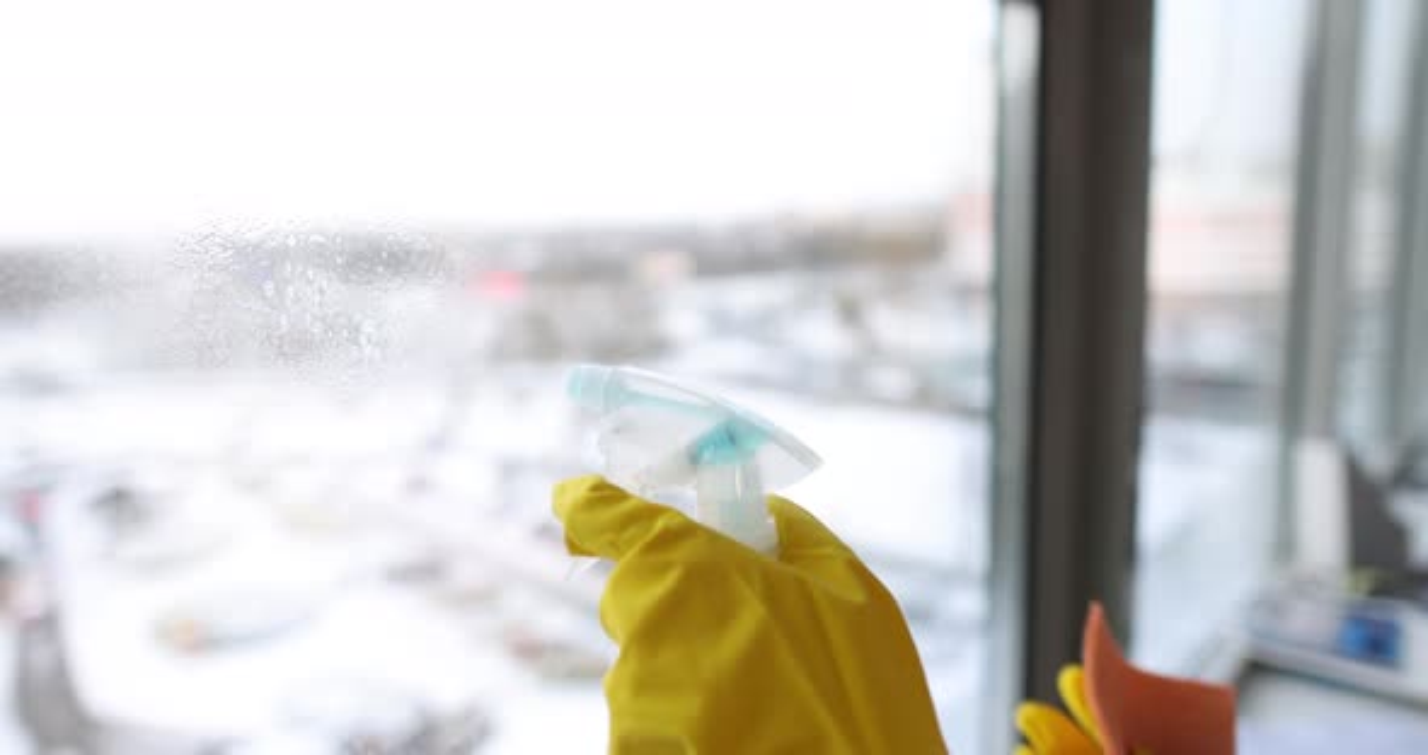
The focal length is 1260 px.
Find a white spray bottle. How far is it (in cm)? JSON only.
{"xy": [691, 448], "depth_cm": 48.5}
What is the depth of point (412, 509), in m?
0.587
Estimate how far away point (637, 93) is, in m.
0.661
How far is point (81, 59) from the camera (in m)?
0.456
